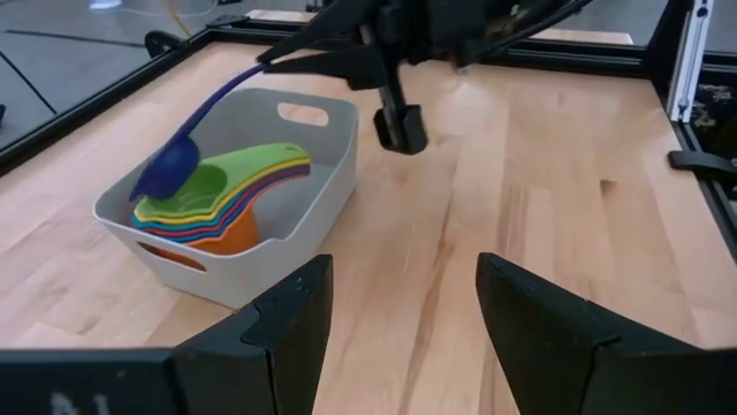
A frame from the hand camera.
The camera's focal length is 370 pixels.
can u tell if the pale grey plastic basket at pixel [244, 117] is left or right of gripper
Going by the photo, left.
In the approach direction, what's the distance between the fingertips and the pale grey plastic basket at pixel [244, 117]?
Approx. 0.283 metres.
